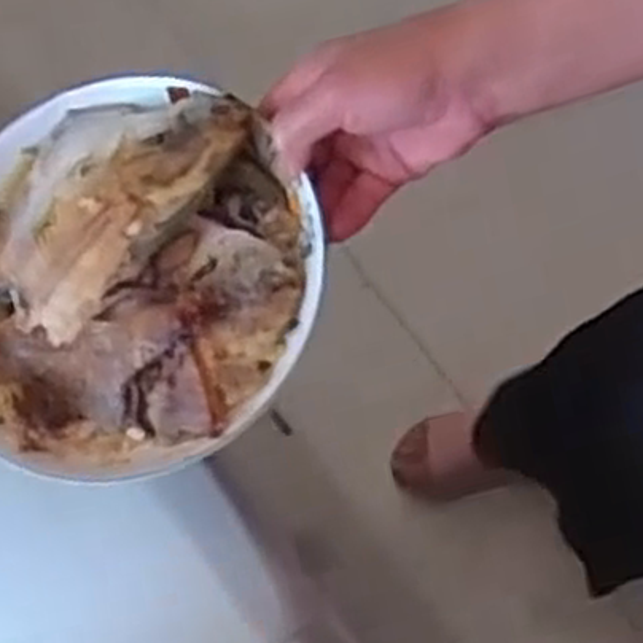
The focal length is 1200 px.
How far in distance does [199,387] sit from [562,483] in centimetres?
84.4

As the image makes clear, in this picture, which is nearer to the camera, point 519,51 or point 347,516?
point 519,51

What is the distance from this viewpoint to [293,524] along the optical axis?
1725 millimetres

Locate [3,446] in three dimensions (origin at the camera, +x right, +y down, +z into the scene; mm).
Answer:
(-151, 59, 570)

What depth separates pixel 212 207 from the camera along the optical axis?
0.586 meters

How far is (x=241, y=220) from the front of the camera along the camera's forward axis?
583 mm

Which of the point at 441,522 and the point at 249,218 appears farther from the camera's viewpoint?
the point at 441,522

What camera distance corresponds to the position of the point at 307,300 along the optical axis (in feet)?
1.874

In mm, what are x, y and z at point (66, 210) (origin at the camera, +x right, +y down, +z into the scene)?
(-122, -53, 581)

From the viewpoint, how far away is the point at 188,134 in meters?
0.573

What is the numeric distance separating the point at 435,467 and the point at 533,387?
0.202m

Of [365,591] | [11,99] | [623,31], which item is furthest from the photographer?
[11,99]

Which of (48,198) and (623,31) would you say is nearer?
(623,31)

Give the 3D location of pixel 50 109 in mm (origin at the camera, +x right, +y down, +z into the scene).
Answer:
(-139, -108, 622)

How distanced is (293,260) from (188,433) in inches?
3.76

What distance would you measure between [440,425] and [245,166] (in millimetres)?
937

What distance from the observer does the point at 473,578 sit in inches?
72.42

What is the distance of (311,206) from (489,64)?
106mm

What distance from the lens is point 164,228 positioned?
55.9 centimetres

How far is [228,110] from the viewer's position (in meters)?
0.580

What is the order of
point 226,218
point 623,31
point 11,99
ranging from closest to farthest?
point 623,31, point 226,218, point 11,99

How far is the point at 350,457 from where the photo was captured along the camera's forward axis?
69.32 inches

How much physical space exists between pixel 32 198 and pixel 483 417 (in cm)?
88.2
